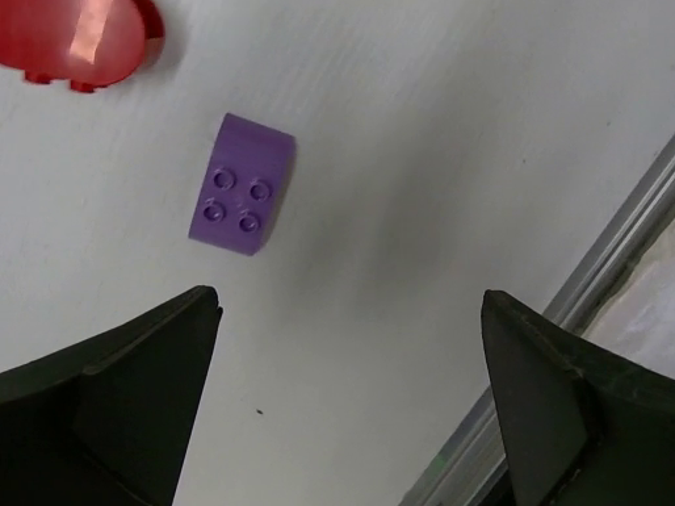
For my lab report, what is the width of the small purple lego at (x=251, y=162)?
~0.033 m
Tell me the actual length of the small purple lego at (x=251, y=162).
~0.057 m
